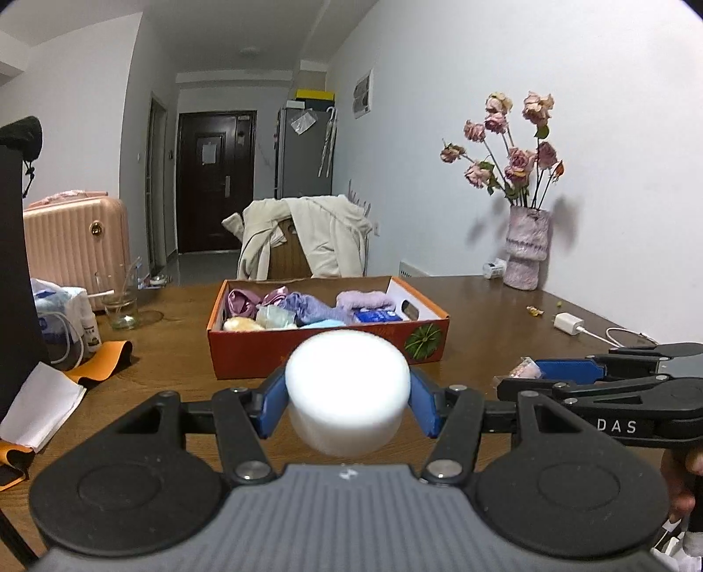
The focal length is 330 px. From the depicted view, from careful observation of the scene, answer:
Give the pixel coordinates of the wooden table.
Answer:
[483,317]

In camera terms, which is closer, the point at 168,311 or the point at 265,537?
the point at 265,537

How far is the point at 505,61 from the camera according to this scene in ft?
2.82

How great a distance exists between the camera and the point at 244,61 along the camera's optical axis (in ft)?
10.93

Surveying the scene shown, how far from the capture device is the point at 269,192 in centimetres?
463.7

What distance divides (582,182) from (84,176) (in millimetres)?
3218

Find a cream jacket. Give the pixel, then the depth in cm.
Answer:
[317, 238], 130.9 cm

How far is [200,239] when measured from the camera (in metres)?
4.49

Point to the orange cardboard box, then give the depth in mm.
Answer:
(249,355), 388 mm

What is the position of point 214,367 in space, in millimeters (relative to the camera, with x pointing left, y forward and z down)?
(172, 383, 93)

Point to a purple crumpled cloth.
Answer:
[308, 306]

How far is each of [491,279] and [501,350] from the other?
1.661 ft

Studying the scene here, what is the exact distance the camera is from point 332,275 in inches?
51.43

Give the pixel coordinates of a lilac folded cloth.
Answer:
(365, 300)

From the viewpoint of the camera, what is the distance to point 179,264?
151.62 inches

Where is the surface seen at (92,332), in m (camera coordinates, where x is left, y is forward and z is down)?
(0.405, 0.396, 0.061)

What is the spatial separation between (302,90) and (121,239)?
307.5cm

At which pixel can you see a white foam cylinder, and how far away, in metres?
[347,392], 0.117 metres

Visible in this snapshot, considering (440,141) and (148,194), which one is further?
(148,194)

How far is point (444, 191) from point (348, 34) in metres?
2.32

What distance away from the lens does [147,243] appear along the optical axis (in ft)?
10.13

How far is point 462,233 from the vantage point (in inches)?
50.63
